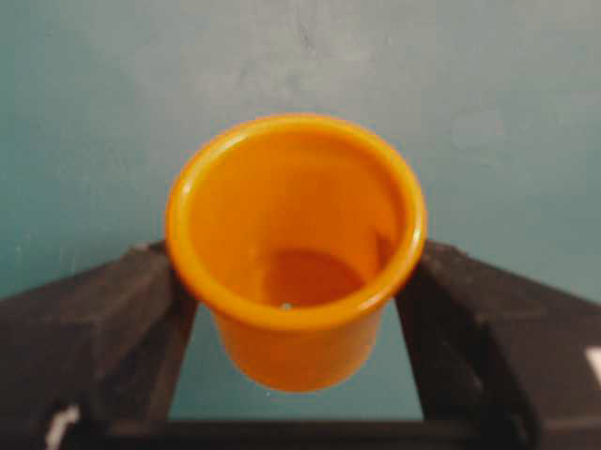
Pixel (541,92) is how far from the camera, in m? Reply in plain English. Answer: Seen from the camera, pixel (541,92) lies at a depth of 0.279 meters.
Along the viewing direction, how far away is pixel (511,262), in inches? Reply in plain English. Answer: Relative to the camera, pixel (511,262) sits at a depth of 9.3 inches.
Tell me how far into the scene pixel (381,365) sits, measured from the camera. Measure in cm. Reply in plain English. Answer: Relative to the camera, pixel (381,365) sits at a depth of 21.9 centimeters.
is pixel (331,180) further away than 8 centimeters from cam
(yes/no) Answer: yes
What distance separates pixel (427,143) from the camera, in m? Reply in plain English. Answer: Relative to the camera, pixel (427,143) sits at a depth of 0.266 meters.
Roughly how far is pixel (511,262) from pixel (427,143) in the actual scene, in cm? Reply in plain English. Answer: The direct distance between pixel (511,262) and pixel (427,143) works out to 6.4 centimeters.
